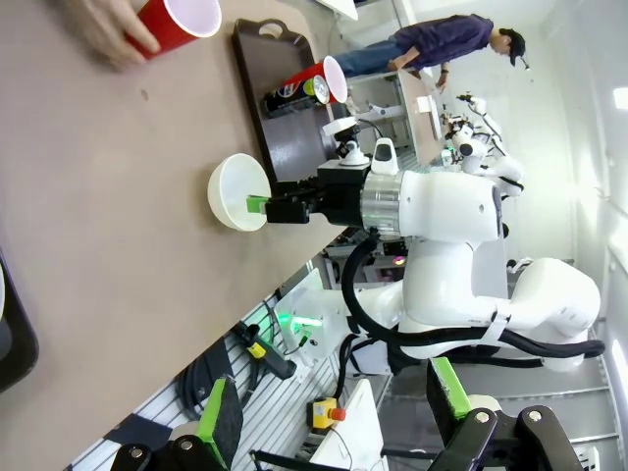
Distance from the red cup at x=329, y=79 to the surface at x=559, y=233, in metres? 4.536 m
Distance from the surface at x=431, y=184 to the surface at x=56, y=93, in metres? 0.443 m
Distance from the surface at x=303, y=255 to the surface at x=451, y=197, in metres? 0.557 m
Distance from the surface at x=214, y=367 to the surface at x=235, y=215, in metres? 0.322 m
